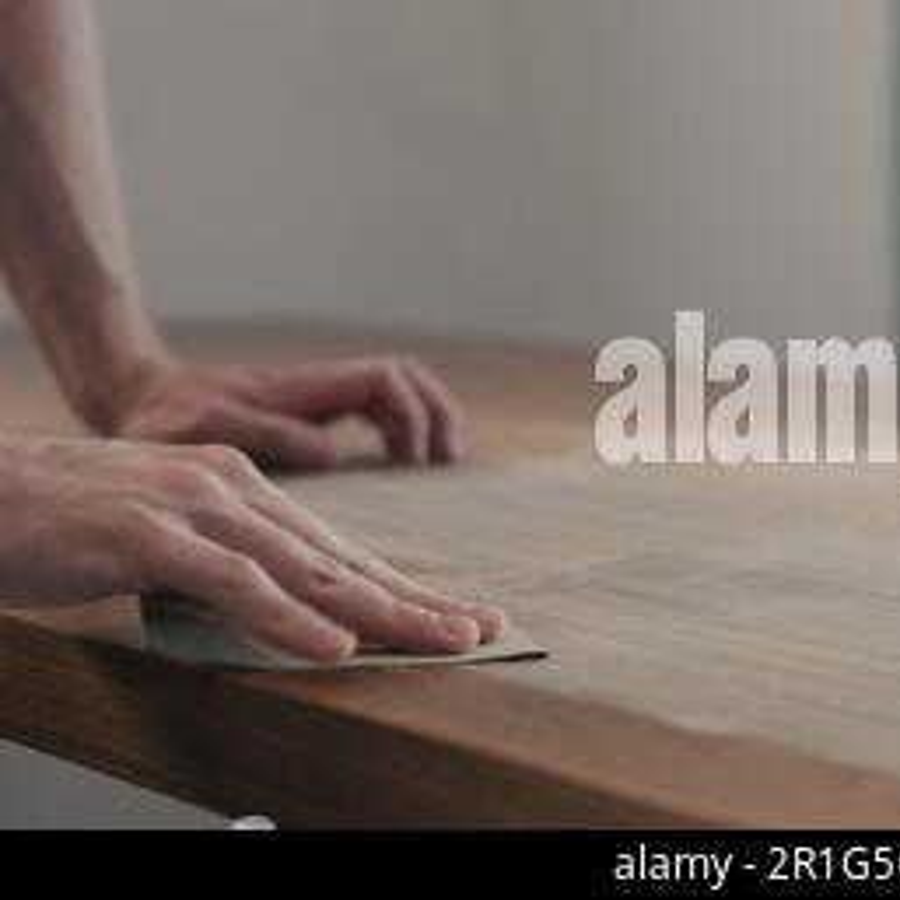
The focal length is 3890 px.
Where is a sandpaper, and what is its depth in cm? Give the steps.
Location: (253, 656)
Endpoints: (145, 635), (544, 656)
Span in the image = √((544 − 145)² + (656 − 635)²) = 400 px
True span ≈ 13.0 cm
Distance = focal length × true span / span in the image = 3890 × 13.0 / 400 = 126.4 cm
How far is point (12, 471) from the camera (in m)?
1.304
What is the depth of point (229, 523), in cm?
126.6
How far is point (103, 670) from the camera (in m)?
1.285
